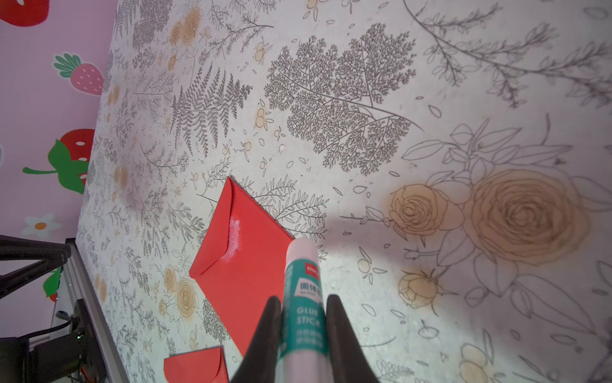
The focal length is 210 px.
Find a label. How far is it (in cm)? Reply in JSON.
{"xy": [302, 334], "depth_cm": 7.4}
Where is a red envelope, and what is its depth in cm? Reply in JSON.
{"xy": [236, 270], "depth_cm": 19.0}
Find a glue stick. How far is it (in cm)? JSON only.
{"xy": [304, 364], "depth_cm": 6.6}
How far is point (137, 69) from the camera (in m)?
0.367
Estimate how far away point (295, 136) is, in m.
0.167
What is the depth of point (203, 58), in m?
0.249
